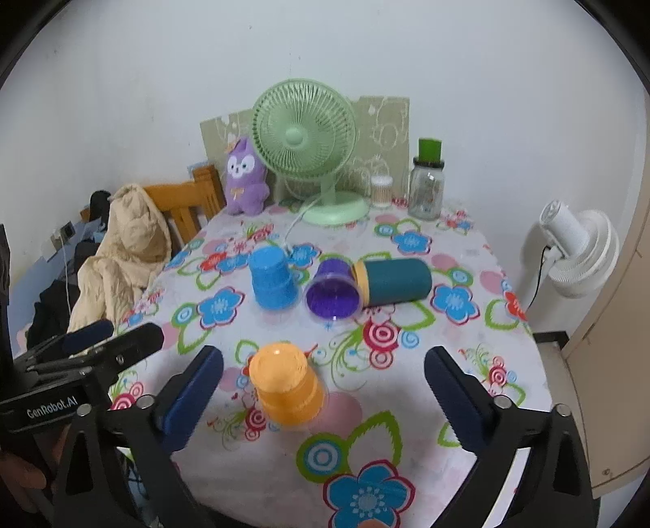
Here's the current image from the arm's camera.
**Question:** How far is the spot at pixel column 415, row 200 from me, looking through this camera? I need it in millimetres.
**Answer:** Roughly 518 millimetres.

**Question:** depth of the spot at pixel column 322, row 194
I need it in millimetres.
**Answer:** Roughly 574 millimetres.

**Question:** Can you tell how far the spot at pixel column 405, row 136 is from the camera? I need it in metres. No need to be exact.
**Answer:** Roughly 0.54 metres.

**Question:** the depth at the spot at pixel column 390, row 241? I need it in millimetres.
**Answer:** Roughly 481 millimetres.

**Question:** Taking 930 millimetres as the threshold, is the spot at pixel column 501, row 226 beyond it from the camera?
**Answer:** No.

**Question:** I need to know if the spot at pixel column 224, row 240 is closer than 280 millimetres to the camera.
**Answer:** No.

